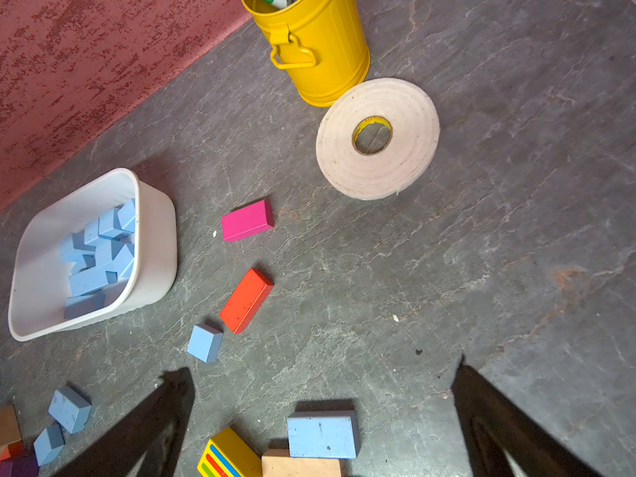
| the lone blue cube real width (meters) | 0.035 |
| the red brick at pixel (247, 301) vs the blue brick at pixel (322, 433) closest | blue brick |
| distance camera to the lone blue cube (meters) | 0.289 |
